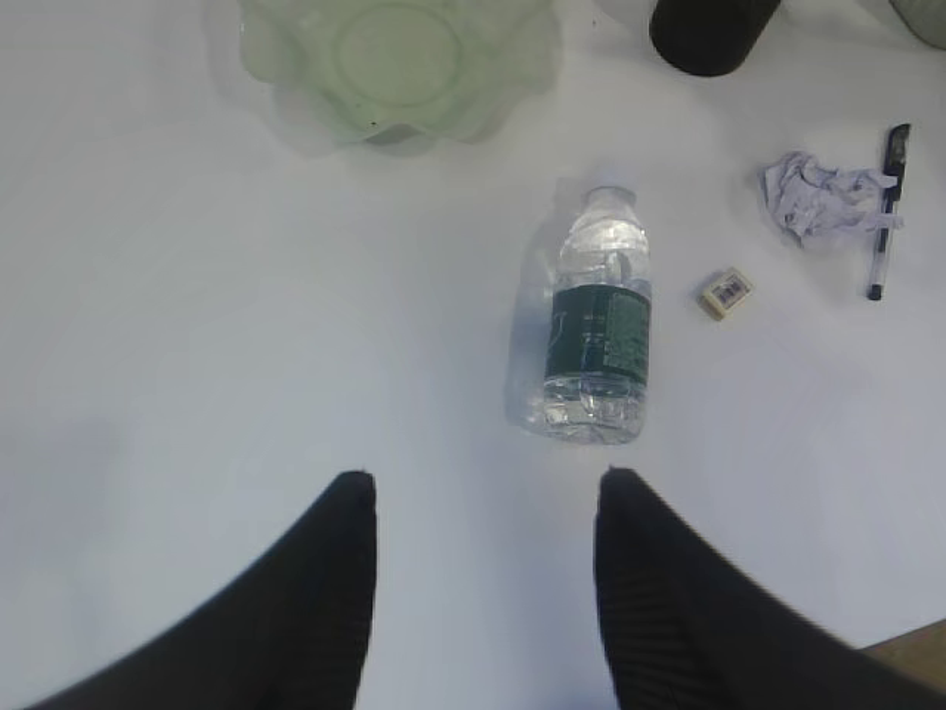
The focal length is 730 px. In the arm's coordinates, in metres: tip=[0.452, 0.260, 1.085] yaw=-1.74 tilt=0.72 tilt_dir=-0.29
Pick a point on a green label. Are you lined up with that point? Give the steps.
Green label: at (599, 321)
Going straight down, the gripper lands at: (421, 571)
Gap right in the picture ≈ 0.095 m
Gap up in the picture ≈ 0.134 m
Picture right, in the arm's axes = (cos(yaw), sin(yaw)) = (cos(-1.74), sin(-1.74)) = (-0.168, -0.986)
Picture up, in the arm's axes = (-sin(yaw), cos(yaw)) = (0.986, -0.168)
Move = gap right · picture right + gap up · picture up = 0.095 · (-0.168, -0.986) + 0.134 · (0.986, -0.168) = (0.116, -0.116) m
Goal = tip + move = (0.452, 0.260) + (0.116, -0.116) = (0.568, 0.144) m
Distance to move = √(0.116² + (-0.116)²) = 0.164 m
Lined up (within 0.02 m)? 0.164 ≥ 0.02, so no
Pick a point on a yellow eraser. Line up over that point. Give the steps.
Yellow eraser: at (730, 289)
Going straight down, the gripper lands at: (421, 571)
Gap right in the picture ≈ 0.197 m
Gap up in the picture ≈ 0.178 m
Picture right, in the arm's axes = (cos(yaw), sin(yaw)) = (cos(-1.74), sin(-1.74)) = (-0.168, -0.986)
Picture up, in the arm's axes = (-sin(yaw), cos(yaw)) = (0.986, -0.168)
Move = gap right · picture right + gap up · picture up = 0.197 · (-0.168, -0.986) + 0.178 · (0.986, -0.168) = (0.142, -0.224) m
Goal = tip + move = (0.452, 0.260) + (0.142, -0.224) = (0.594, 0.036) m
Distance to move = √(0.142² + (-0.224)²) = 0.265 m
Lined up before moving (within 0.02 m)? 0.265 ≥ 0.02, so no
